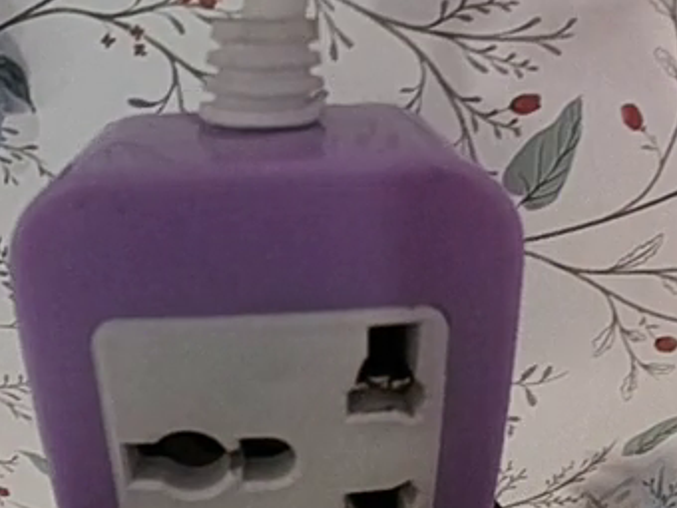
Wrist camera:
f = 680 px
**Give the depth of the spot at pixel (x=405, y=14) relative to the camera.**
Roughly 17.2 cm.

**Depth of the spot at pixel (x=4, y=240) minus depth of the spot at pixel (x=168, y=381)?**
Roughly 14.9 cm.

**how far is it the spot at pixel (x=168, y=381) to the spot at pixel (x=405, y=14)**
Roughly 13.7 cm.

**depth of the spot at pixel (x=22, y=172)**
Roughly 20.2 cm.

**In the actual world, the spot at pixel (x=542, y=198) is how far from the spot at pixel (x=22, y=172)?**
Roughly 16.0 cm.

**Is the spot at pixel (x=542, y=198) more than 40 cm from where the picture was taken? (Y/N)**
N.

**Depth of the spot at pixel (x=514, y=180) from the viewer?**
Roughly 18.4 cm.

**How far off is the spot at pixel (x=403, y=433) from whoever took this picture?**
Roughly 6.7 cm.

